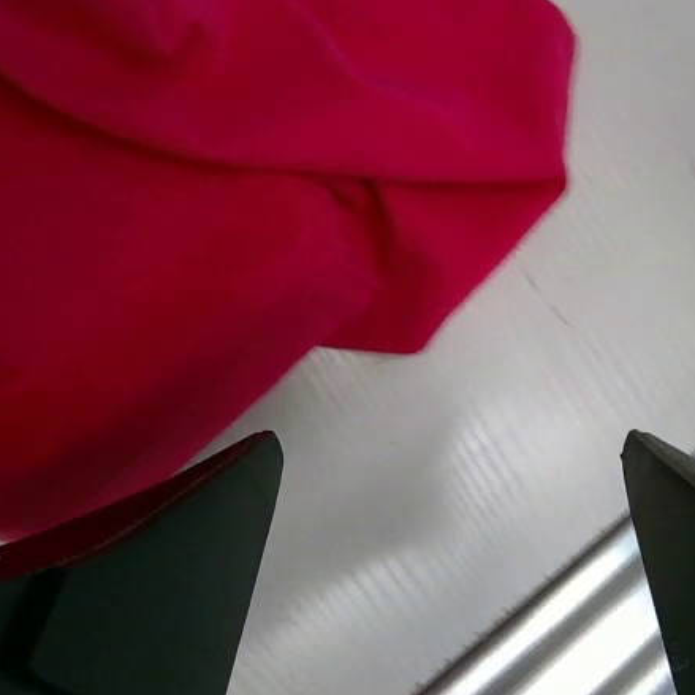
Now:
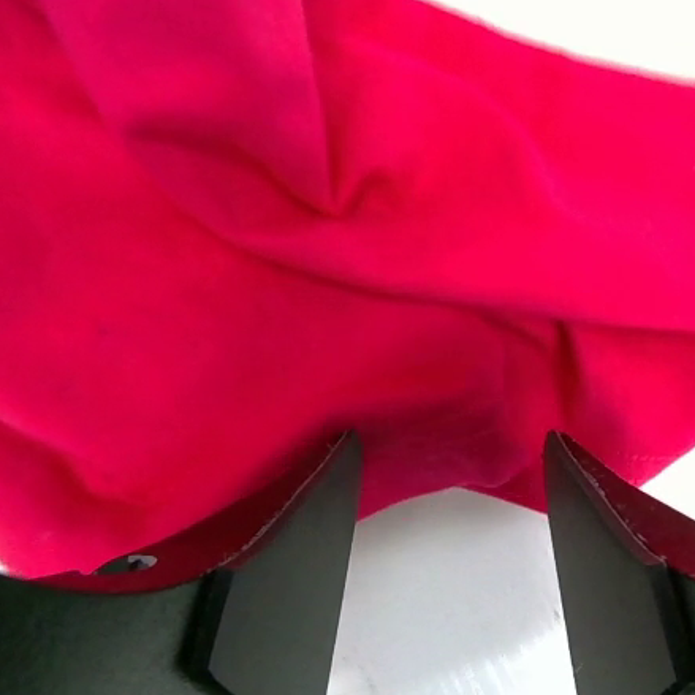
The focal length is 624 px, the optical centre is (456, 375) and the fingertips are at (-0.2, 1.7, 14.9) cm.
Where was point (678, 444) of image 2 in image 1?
[476, 277]
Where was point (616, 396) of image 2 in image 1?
[423, 242]
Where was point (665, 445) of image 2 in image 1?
[467, 279]
